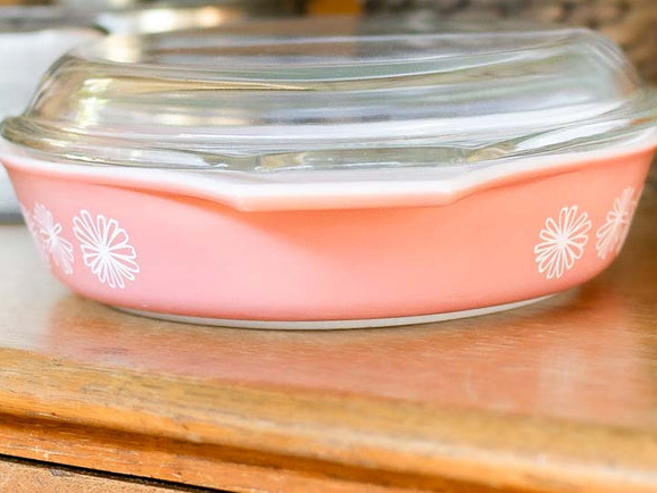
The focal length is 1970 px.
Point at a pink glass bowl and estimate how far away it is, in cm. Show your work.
Location: (331, 242)
Edges: (40, 247), (626, 233)
Size in the image = sqrt((626 - 40)^2 + (247 - 233)^2) = 586 px
Real size ≈ 19.4 cm
Distance from the camera = focal length * real size / size in the image = 1970 * 19.4 / 586 = 65.2 cm
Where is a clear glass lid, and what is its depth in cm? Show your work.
Location: (338, 99)
Edges: (6, 122), (656, 90)
Size in the image = sqrt((656 - 6)^2 + (122 - 90)^2) = 651 px
Real size ≈ 21.8 cm
Distance from the camera = focal length * real size / size in the image = 1970 * 21.8 / 651 = 66.0 cm
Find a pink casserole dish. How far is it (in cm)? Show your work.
Location: (335, 168)
Edges: (13, 182), (649, 159)
Size in the image = sqrt((649 - 13)^2 + (182 - 159)^2) = 636 px
Real size ≈ 21.1 cm
Distance from the camera = focal length * real size / size in the image = 1970 * 21.1 / 636 = 65.4 cm
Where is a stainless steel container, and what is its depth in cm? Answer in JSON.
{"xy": [5, 75], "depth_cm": 83.3}
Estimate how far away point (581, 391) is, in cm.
60.8
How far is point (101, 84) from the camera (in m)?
0.677
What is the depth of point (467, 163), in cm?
62.9
